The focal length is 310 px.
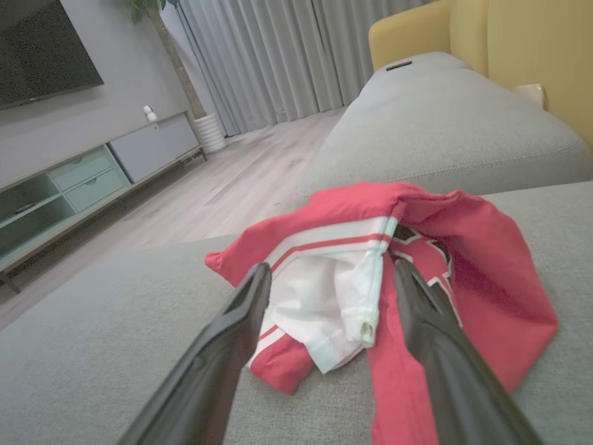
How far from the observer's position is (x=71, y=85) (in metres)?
2.375

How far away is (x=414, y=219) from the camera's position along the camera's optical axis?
176 millimetres

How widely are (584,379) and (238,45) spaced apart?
4171 millimetres

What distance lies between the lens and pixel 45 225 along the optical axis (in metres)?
1.907

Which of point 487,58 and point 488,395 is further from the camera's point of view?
point 487,58

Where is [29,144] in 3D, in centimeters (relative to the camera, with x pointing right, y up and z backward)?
(-172.0, 49.8, -212.5)

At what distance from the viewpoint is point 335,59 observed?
342.4cm

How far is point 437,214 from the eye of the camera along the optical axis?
17.7 cm

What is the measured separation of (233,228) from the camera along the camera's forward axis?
1476 millimetres

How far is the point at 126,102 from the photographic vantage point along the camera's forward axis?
2.881 meters

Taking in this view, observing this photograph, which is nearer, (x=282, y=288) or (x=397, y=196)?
(x=397, y=196)

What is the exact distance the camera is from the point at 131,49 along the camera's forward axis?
118.84 inches

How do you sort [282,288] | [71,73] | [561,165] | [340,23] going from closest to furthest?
[282,288] < [561,165] < [71,73] < [340,23]

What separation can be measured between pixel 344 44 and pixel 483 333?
147.00 inches

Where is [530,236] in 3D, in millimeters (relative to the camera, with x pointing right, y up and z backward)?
(199, -11, -238)

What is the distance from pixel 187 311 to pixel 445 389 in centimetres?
29.1

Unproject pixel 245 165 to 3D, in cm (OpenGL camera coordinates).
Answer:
(-40.1, 45.4, -254.1)

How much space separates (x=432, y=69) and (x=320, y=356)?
1562 millimetres

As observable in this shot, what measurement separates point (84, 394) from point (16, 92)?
2.536 m

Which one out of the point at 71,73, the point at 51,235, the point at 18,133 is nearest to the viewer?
the point at 51,235

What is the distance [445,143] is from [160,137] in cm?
261.6

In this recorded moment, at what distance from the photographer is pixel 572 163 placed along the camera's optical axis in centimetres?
45.2

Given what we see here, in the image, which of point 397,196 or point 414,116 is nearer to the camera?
point 397,196
